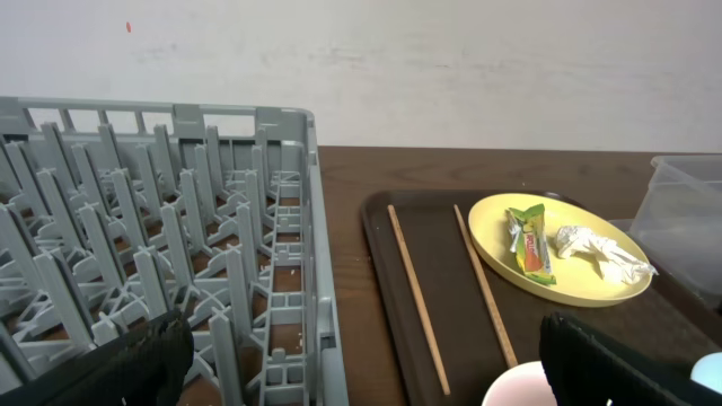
Q1. The gripper must shift which way to line up with the plate @ (560, 250), left or right?
A1. Right

Q2. tcp to the plate @ (560, 250) along the approach axis, how far
I need it in cm.
A2. 26.0 centimeters

